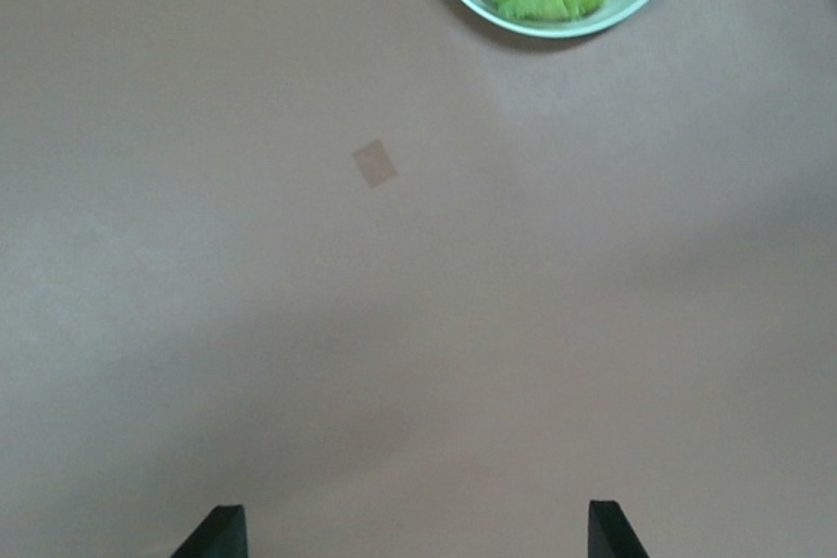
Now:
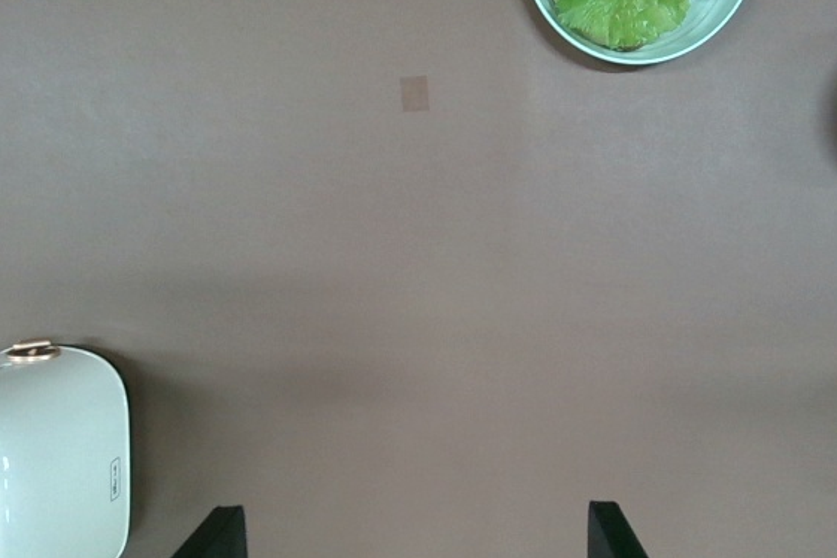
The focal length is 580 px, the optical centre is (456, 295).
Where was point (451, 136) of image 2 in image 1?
[435, 192]
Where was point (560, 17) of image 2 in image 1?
[501, 10]
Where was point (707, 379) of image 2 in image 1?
[821, 327]
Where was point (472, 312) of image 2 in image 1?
[538, 369]
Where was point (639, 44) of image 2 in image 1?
[602, 0]
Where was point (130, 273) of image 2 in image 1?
[154, 488]
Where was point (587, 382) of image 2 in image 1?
[692, 388]
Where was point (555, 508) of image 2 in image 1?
[713, 531]
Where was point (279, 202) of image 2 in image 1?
[279, 344]
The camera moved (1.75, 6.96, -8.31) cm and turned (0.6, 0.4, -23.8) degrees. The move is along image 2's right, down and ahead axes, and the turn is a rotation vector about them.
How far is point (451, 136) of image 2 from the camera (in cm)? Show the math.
Match in image 1: (435, 192)
Lens distortion: small
Corrected for the turn = (435, 192) rotated by (-0.6, -0.4, 23.8) degrees = (473, 198)
Disparity in y = 198 − 136 = 62 px
Pixels from centre = 198 − 295 = -97 px
Depth = (focal length × move down − pixels from centre × move ahead) ÷ disparity = (580 × 6.96 − (-97) × (-8.31)) ÷ 62 = (4036.8 − 806.07) ÷ 62 = 3230.73 ÷ 62 = 52.1 cm
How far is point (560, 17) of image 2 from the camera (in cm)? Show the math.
Match in image 1: (501, 10)
Lens distortion: small
Corrected for the turn = (501, 10) rotated by (-0.6, -0.4, 23.8) degrees = (606, 59)
Disparity in x = 606 − 560 = 46 px
Pixels from centre = 606 − 456 = 150 px
Depth = (focal length × move right − pixels from centre × move ahead) ÷ disparity = (580 × 1.75 − 150 × (-8.31)) ÷ 46 = (1015 − (-1246.5)) ÷ 46 = 2261.5 ÷ 46 = 49.2 cm
